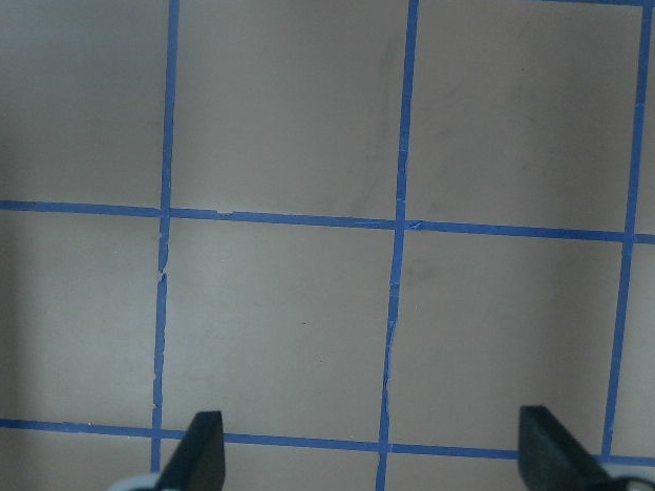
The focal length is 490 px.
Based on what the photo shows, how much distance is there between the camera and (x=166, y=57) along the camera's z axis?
1.620 feet

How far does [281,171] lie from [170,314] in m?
0.190

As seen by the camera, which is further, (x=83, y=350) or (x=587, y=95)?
(x=83, y=350)

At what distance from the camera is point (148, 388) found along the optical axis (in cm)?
51.9

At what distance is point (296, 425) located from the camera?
0.519 meters

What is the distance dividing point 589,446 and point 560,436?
47.5 centimetres

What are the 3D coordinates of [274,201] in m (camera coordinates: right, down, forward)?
(-0.055, -0.045, 0.503)

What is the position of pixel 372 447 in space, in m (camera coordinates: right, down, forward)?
(0.048, 0.216, 0.519)

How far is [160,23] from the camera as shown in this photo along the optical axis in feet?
1.612

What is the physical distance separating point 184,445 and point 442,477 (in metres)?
0.470

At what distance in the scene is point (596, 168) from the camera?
0.492 m

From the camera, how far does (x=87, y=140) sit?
0.501 m

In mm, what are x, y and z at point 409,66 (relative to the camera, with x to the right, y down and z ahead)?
(83, -180, 489)

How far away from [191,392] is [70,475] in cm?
16.4

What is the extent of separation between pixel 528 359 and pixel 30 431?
0.537m

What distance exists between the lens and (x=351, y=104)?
49.3cm

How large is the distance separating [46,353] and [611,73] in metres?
0.650

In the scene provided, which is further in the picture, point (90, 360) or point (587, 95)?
point (90, 360)

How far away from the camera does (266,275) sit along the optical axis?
50.8 cm

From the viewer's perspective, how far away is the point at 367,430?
518mm
